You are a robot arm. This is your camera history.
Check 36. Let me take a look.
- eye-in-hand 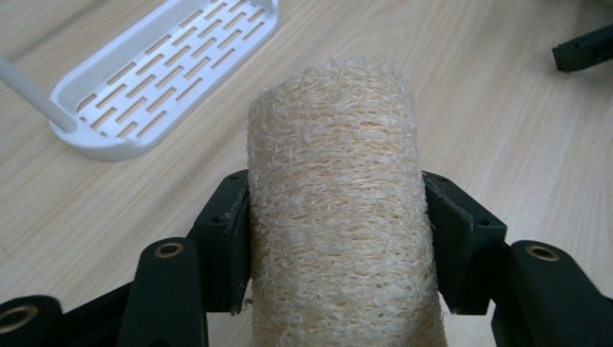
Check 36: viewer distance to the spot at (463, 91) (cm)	20
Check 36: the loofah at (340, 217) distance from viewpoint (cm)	6
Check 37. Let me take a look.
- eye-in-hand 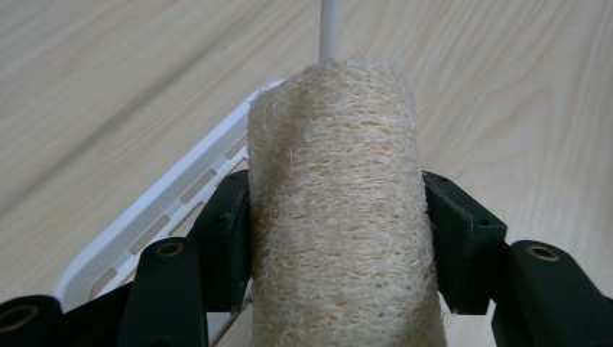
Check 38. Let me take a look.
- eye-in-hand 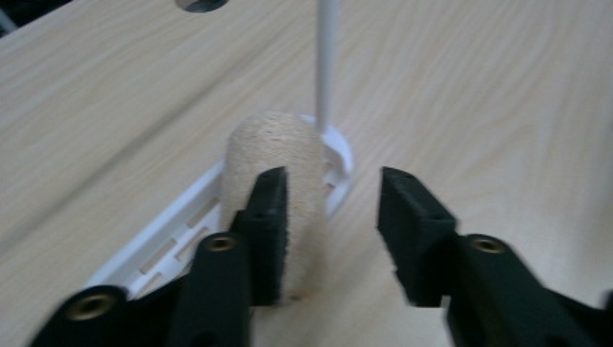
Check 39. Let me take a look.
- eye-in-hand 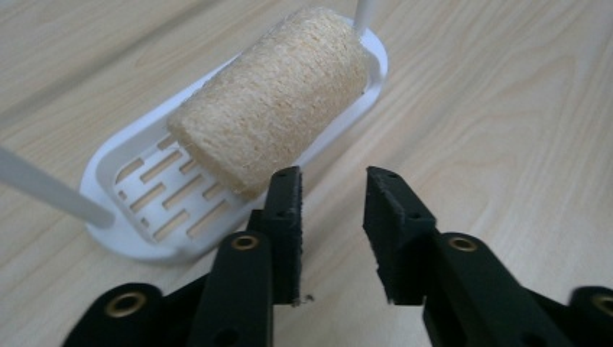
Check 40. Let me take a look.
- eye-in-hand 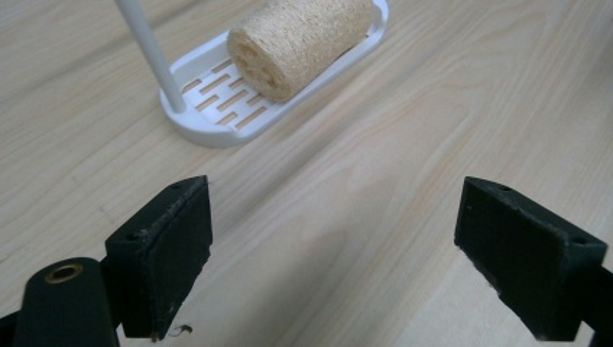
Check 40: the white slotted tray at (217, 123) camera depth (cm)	18
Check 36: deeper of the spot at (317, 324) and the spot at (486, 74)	spot at (486, 74)
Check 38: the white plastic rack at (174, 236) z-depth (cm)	17
